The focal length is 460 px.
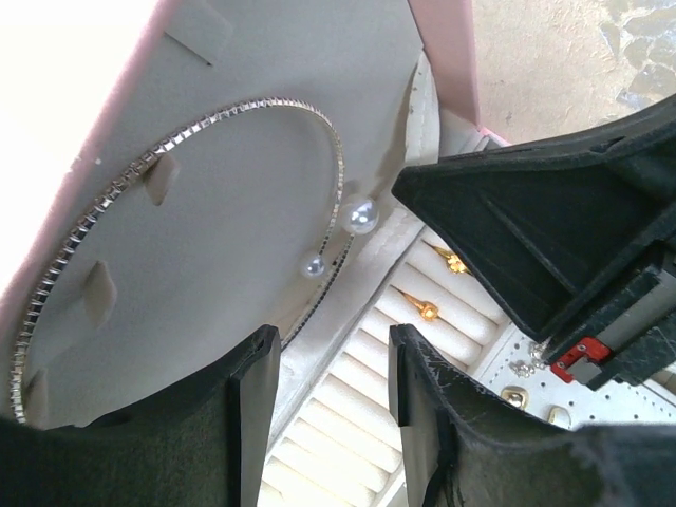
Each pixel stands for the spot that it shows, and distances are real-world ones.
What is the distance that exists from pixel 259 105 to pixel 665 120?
3.92 inches

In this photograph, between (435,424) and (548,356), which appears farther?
(548,356)

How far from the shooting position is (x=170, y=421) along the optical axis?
0.07 meters

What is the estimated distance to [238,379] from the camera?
3.77 inches

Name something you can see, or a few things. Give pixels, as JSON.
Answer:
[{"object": "pale ring rolls", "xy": [352, 390]}]

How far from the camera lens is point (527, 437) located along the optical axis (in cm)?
6.5

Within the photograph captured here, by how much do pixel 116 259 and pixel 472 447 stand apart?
0.08m

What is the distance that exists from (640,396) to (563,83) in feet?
0.61

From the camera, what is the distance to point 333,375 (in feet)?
0.76

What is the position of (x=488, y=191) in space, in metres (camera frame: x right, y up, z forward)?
(0.050, 0.021, 0.149)

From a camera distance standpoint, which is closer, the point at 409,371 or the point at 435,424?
the point at 435,424

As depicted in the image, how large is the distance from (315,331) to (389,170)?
0.286 ft

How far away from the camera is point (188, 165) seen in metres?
0.10

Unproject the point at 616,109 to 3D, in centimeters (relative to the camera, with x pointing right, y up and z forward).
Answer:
(17.5, 9.0, 27.4)

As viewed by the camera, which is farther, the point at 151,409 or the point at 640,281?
the point at 640,281

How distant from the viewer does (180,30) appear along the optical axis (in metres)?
0.08

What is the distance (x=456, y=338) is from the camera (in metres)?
0.22

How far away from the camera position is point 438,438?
71mm
